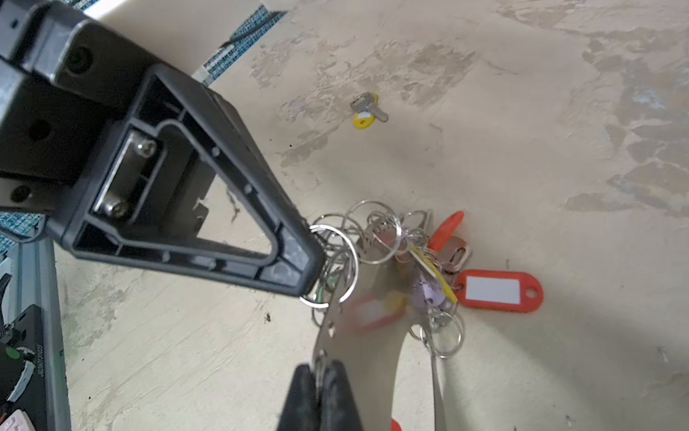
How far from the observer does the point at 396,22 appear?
0.474 m

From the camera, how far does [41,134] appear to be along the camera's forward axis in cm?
10.6

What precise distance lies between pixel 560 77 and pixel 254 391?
1.064ft

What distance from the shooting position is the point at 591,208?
9.81 inches

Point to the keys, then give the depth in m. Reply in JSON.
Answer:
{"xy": [369, 113], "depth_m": 0.390}

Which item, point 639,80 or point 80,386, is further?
point 80,386

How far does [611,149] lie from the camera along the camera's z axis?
26.4 centimetres

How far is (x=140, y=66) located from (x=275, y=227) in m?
0.065

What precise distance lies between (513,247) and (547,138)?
8.9 cm

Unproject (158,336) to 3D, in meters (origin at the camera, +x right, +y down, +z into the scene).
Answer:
(-0.168, 0.099, 0.347)

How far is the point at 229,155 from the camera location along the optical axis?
0.389 ft

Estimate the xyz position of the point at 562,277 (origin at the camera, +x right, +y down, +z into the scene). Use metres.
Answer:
(0.123, 0.031, 0.235)

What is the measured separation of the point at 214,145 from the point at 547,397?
0.197m

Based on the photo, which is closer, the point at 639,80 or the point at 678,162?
the point at 678,162

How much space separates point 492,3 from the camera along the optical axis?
408mm

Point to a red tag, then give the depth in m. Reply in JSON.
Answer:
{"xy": [499, 289], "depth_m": 0.244}

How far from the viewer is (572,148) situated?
275 mm

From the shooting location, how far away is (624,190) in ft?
0.807

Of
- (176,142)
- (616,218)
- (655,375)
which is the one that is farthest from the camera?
(616,218)
